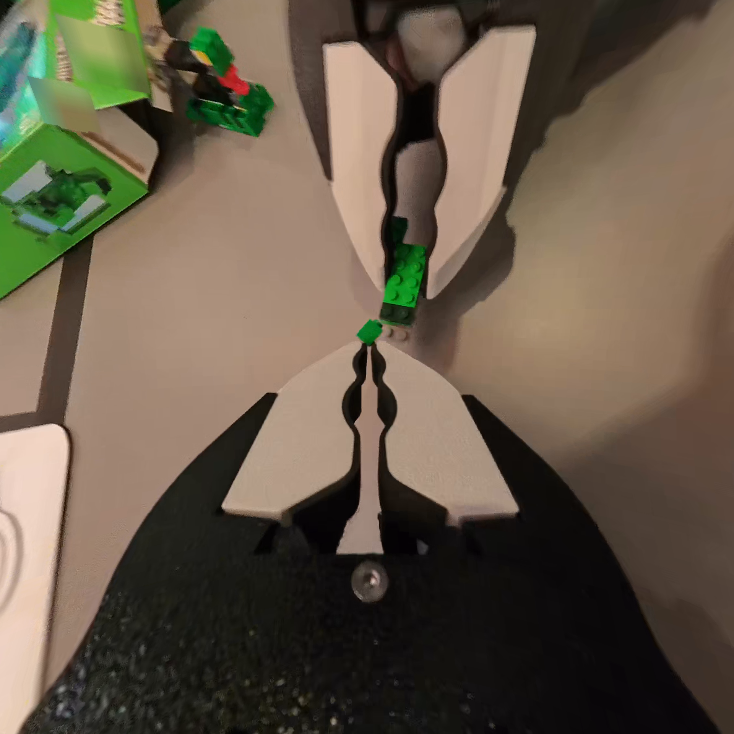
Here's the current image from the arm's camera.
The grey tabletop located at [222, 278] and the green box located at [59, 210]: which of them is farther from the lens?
The more distant is the green box.
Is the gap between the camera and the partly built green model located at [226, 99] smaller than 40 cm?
Yep.
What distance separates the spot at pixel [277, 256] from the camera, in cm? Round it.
Its depth is about 23 cm.
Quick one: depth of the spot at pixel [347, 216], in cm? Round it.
Estimated at 14 cm.
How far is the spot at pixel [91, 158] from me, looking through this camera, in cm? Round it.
Roughly 25 cm from the viewpoint.
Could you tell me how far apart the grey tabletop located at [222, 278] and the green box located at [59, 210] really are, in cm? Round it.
Roughly 19 cm.
